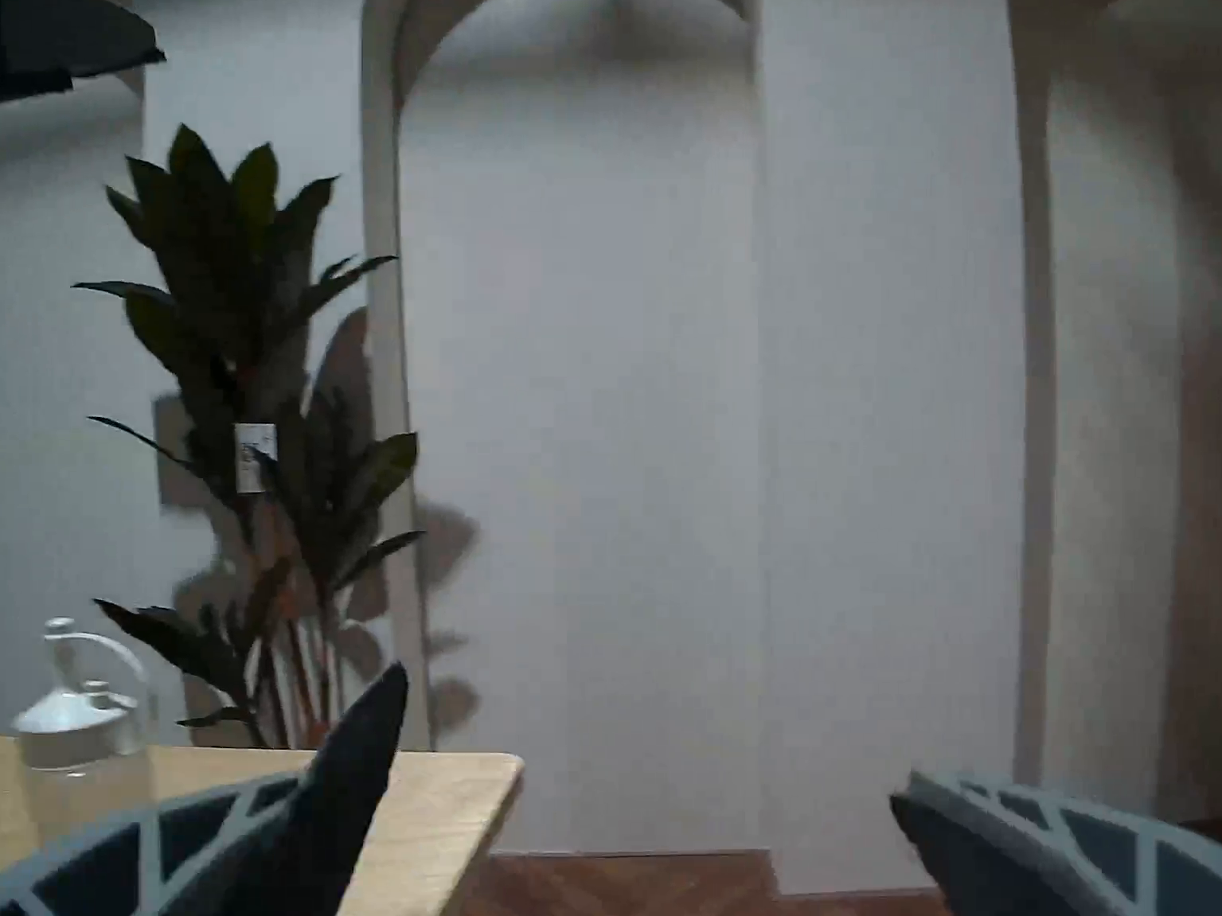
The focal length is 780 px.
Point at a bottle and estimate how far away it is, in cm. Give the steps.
Position in the image: (79, 738)
Endpoints: (14, 734), (146, 726)
Size in the image = sqrt((146 - 14)^2 + (734 - 726)^2) = 132 px
True size ≈ 5.0 cm
Depth = focal length * true size / size in the image = 780 * 5.0 / 132 = 29.5 cm
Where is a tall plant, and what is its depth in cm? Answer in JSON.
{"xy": [228, 321], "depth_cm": 128.4}
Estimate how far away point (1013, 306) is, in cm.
146.6
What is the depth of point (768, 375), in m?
1.538
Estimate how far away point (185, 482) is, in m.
1.561
